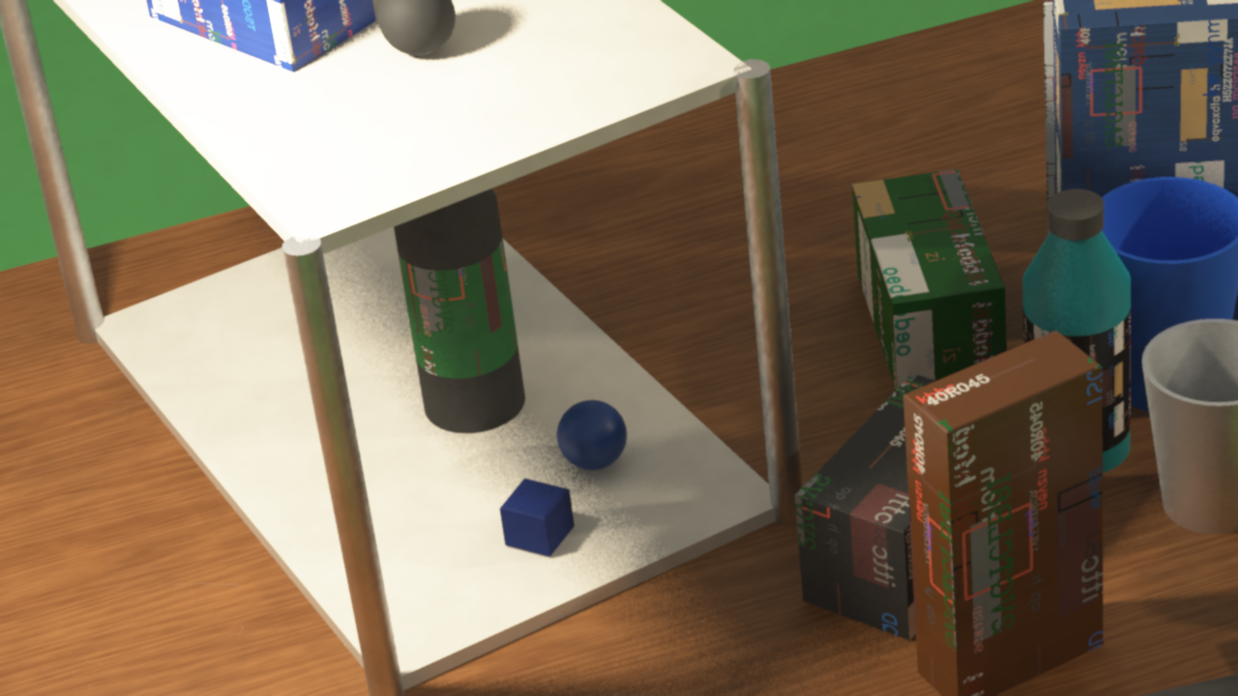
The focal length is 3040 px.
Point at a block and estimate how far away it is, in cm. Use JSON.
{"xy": [537, 517], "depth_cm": 165.0}
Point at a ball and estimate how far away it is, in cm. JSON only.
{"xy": [591, 435], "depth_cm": 169.8}
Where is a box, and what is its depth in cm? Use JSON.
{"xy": [928, 275], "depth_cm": 174.8}
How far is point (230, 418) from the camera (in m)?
1.80
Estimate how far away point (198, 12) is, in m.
1.59
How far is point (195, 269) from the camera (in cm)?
195.0
